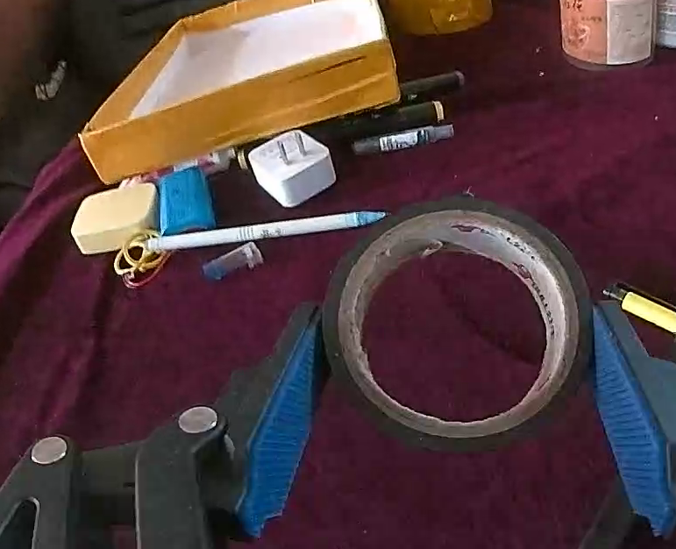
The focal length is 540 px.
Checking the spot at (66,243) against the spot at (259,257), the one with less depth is the spot at (259,257).
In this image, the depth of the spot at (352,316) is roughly 12 centimeters.
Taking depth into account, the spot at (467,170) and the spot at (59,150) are 127 centimeters apart.
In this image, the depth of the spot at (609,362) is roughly 10 centimeters.
